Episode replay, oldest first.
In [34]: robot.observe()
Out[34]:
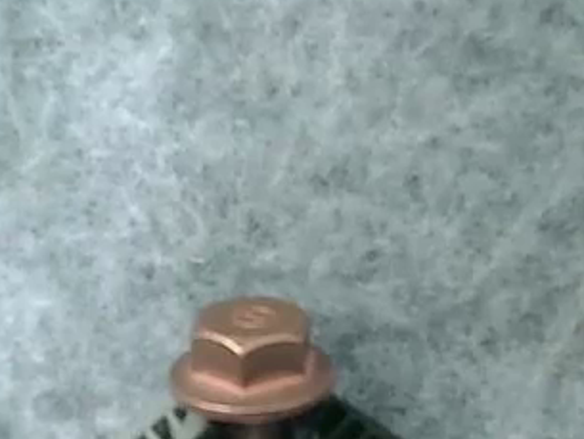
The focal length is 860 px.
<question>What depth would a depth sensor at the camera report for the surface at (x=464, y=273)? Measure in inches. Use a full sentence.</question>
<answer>The distance between the lens and the surface at (x=464, y=273) is 5.4 inches.</answer>
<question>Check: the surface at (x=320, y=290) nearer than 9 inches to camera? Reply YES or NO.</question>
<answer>YES</answer>
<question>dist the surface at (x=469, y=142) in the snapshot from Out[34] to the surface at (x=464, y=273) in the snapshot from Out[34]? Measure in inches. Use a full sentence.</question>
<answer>distance from the surface at (x=469, y=142) in the snapshot from Out[34] to the surface at (x=464, y=273) in the snapshot from Out[34] is roughly 0.8 inches</answer>
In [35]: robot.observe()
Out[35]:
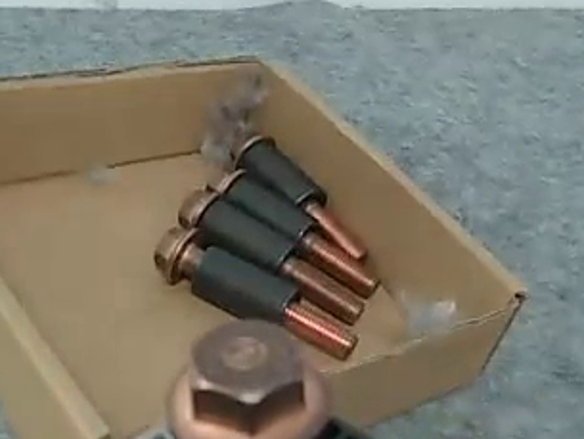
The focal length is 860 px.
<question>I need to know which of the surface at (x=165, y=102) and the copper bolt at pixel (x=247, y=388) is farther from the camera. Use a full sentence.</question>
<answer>When the surface at (x=165, y=102) and the copper bolt at pixel (x=247, y=388) are compared by camera distance, the farther is the surface at (x=165, y=102).</answer>
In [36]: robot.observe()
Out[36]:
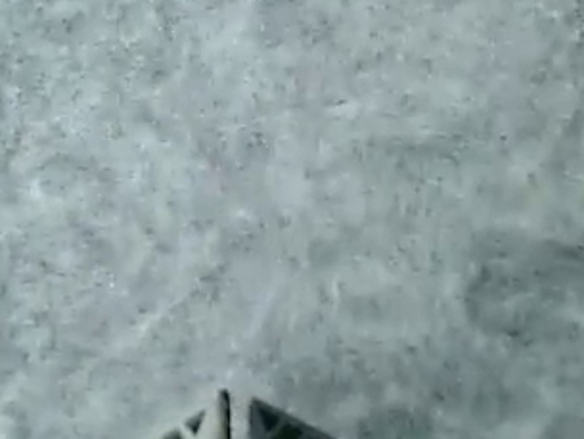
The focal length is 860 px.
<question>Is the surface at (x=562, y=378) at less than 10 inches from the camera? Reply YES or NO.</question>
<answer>YES</answer>
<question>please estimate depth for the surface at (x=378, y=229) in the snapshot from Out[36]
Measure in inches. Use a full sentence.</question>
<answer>The range from the camera to the surface at (x=378, y=229) in the snapshot from Out[36] is 6.3 inches.</answer>
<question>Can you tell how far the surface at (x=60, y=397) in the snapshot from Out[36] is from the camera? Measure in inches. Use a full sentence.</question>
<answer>The distance between the lens and the surface at (x=60, y=397) in the snapshot from Out[36] is 6.0 inches.</answer>
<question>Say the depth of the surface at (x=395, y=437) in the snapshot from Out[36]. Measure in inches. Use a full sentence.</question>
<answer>The distance from the camera to the surface at (x=395, y=437) in the snapshot from Out[36] is 5.8 inches.</answer>
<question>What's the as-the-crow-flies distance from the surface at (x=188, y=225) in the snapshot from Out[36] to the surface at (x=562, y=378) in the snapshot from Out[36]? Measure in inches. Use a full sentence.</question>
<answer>A string stretched from the surface at (x=188, y=225) in the snapshot from Out[36] to the surface at (x=562, y=378) in the snapshot from Out[36] would measure 2.9 inches.</answer>
